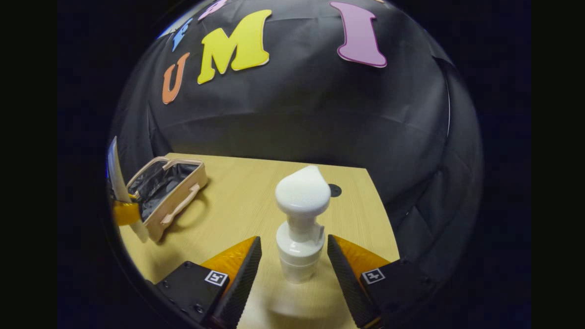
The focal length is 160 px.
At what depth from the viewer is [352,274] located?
73mm

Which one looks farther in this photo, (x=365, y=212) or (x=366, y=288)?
(x=365, y=212)

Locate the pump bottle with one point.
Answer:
[301, 226]

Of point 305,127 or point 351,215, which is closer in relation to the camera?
point 351,215

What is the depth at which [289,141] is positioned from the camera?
24.62 inches

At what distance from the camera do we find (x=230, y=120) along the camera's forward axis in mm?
614

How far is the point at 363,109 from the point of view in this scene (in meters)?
0.51

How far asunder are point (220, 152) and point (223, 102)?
0.27 metres

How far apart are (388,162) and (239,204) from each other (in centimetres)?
59.3

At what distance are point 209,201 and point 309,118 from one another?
45.4cm

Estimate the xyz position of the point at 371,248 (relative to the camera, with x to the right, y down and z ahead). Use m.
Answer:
(0.166, 0.192, 0.265)

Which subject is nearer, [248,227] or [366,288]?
[366,288]

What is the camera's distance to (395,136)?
0.54m

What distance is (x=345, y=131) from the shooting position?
569 mm

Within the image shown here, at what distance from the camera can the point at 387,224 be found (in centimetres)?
32.4

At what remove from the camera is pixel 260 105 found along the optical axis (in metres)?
0.56

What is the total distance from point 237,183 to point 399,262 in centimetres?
48.3

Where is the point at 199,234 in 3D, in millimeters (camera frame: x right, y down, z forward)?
(-216, 175, 293)
